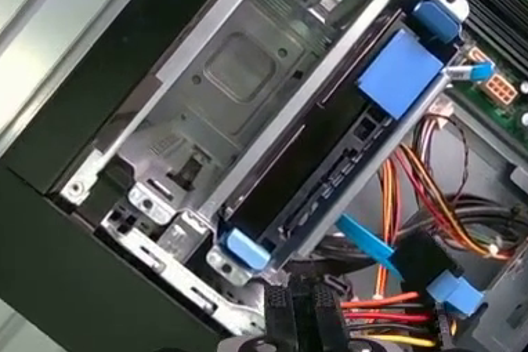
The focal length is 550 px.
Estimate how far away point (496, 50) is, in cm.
33.1
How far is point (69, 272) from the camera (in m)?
0.176
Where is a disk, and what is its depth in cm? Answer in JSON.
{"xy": [311, 177], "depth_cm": 19.8}
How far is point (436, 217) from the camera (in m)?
0.274
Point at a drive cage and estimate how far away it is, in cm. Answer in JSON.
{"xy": [243, 79], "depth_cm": 34.7}
